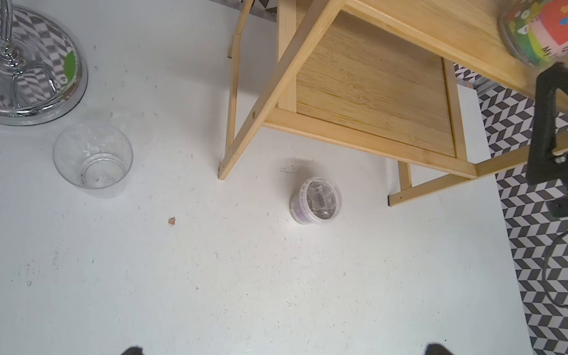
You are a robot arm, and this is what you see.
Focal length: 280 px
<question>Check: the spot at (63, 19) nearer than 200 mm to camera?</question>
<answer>No.</answer>
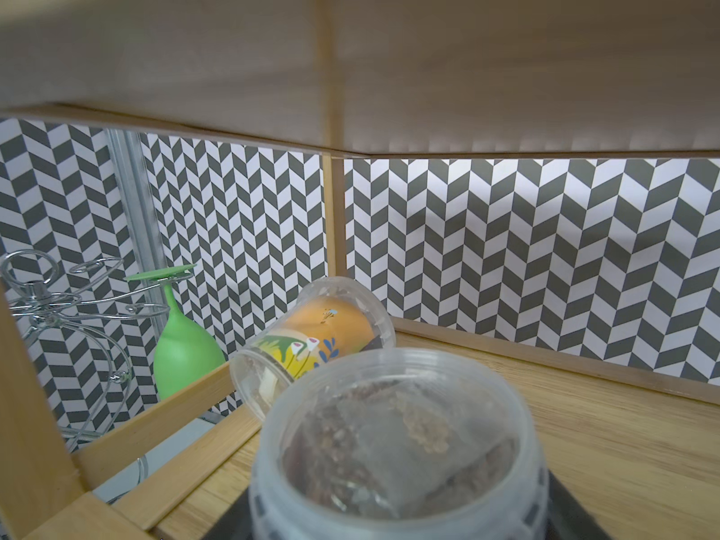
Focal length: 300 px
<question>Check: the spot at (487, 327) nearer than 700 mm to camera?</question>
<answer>Yes.</answer>
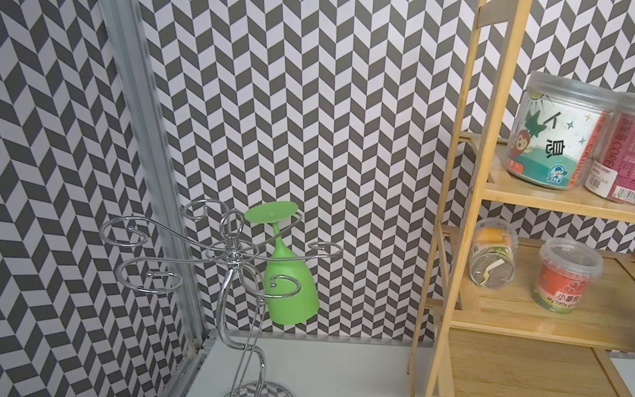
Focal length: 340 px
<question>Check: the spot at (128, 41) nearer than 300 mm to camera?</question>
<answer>No.</answer>
